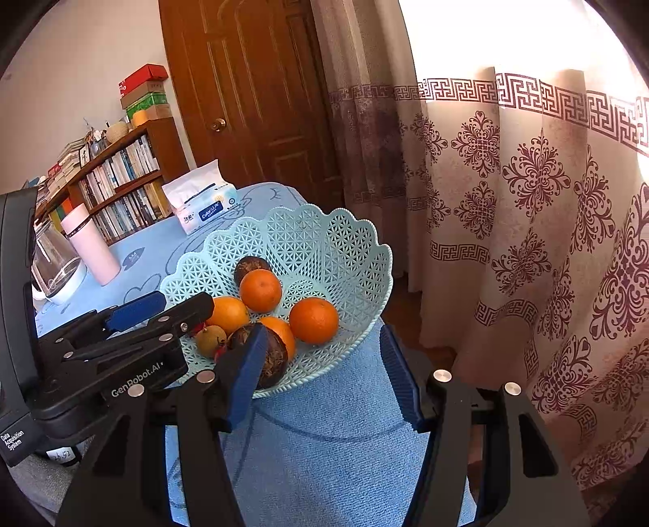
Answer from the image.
**How far into the scene is the spot at pixel [325, 343], counting from the camera?
A: 19 cm
B: 28 cm**
A: 19 cm

**How far into the scene is the spot at pixel [508, 374], counting from the camera?
A: 40 cm
B: 126 cm
C: 86 cm
D: 59 cm**
A: 40 cm

**How far into the scene is the spot at pixel [319, 303], counting from the camera?
A: 9 cm
B: 18 cm
C: 5 cm**
B: 18 cm

**How far into the scene is the spot at pixel [476, 285], counting from the camera?
A: 123 cm
B: 257 cm
C: 59 cm
D: 538 cm**
C: 59 cm

**How far into the scene is the spot at pixel [156, 133], counting from the camera?
A: 40 cm
B: 86 cm**
B: 86 cm

**How far into the scene is the spot at pixel [337, 102], counting from the camera?
A: 159 cm
B: 224 cm
C: 80 cm
D: 113 cm**
C: 80 cm

**What's the spatial distance between the spot at pixel [156, 133] and the spot at pixel [465, 205]?
A: 127 cm
B: 59 cm
C: 27 cm
D: 273 cm**
A: 127 cm

**Compute the depth of the spot at pixel [465, 205] in camera coordinates.
A: 23 cm
B: 33 cm
C: 49 cm**
C: 49 cm

